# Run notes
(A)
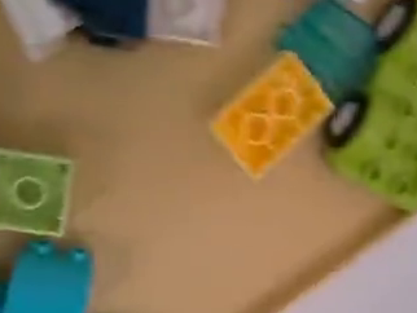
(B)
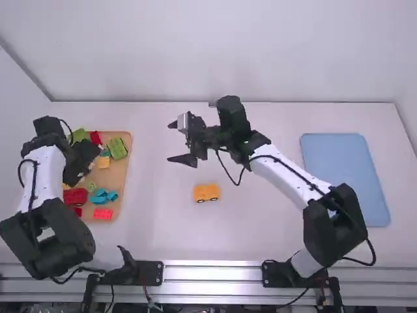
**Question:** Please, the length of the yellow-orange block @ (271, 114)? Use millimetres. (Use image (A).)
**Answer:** 49

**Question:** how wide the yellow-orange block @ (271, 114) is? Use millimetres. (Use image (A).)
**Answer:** 33

